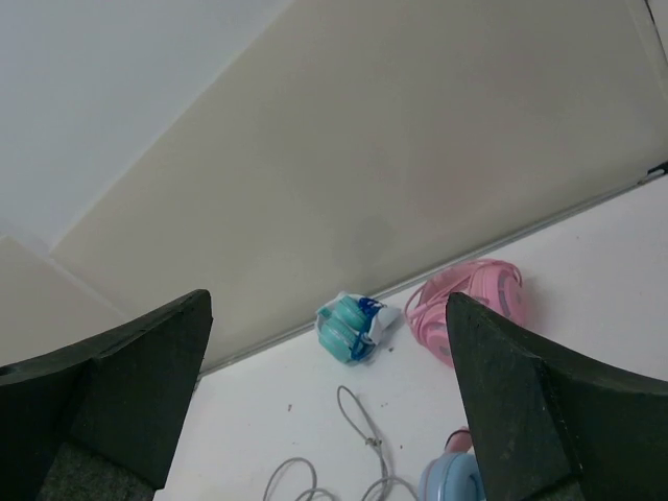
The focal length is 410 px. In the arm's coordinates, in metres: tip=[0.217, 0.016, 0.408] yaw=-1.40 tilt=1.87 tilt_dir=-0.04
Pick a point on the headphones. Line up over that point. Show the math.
Headphones: pixel (491, 281)
Spot straight below the gripper: below the picture
Offset right in the picture ≈ 0.039 m
Offset up in the picture ≈ 0.334 m
Picture right, in the arm's axes = (cos(yaw), sin(yaw)) = (cos(-1.40), sin(-1.40)) = (0.170, -0.985)
Picture up, in the arm's axes = (-sin(yaw), cos(yaw)) = (0.985, 0.170)
Move = offset right * picture right + offset up * picture up = 0.039 * (0.170, -0.985) + 0.334 * (0.985, 0.170) = (0.336, 0.018) m
Goal = tip + move = (0.217, 0.016) + (0.336, 0.018) = (0.553, 0.034) m
Length of the move = sqrt(0.336^2 + 0.018^2) = 0.336 m
Lined up to begin with (within 0.02 m)? 0.336 >= 0.02, so no
